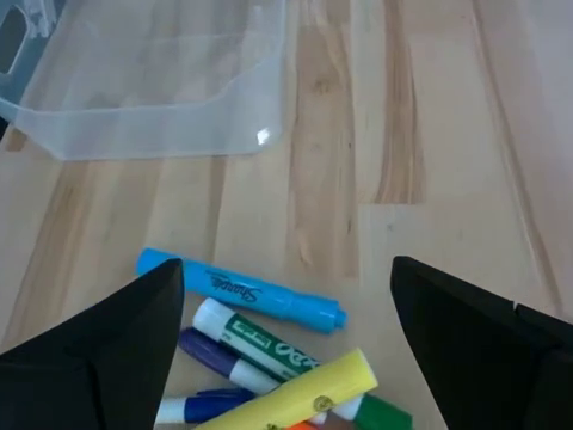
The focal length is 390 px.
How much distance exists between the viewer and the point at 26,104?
0.304m

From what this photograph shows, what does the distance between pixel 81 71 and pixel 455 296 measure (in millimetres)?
346

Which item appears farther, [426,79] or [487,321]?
[426,79]

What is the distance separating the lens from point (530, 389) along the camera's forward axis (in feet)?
0.209

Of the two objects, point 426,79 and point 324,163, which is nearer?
point 324,163

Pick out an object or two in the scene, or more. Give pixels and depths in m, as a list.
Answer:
- blue marker (240, 290): 0.209 m

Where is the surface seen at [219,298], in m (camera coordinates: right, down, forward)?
(-0.037, 0.045, 0.212)

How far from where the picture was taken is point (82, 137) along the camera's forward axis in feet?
0.810

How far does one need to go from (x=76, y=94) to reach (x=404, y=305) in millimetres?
312

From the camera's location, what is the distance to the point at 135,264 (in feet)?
0.778

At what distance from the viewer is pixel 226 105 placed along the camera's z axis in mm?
220

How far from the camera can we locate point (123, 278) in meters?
0.233

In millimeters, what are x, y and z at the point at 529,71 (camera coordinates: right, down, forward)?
(172, -102, 285)

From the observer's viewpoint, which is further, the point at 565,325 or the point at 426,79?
the point at 426,79

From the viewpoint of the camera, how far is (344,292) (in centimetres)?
22.2

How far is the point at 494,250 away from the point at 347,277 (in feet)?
0.277

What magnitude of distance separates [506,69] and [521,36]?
0.037 metres

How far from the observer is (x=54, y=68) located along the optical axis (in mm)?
323
